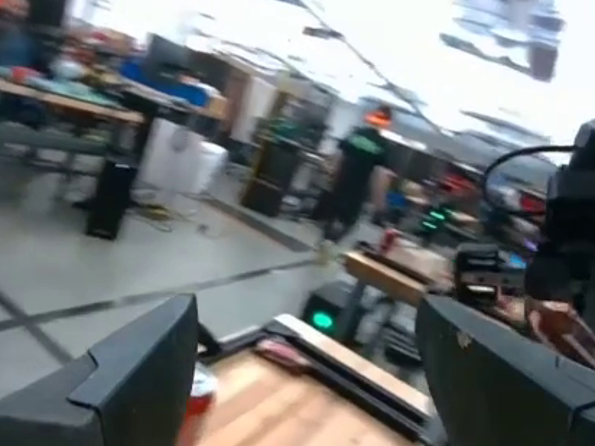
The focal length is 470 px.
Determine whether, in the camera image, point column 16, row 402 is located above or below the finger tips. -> Below.
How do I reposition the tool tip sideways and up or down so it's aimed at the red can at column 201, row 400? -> Left 74 mm / down 233 mm.
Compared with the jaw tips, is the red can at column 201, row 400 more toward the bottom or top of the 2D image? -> Bottom.
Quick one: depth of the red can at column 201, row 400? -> Roughly 431 mm.
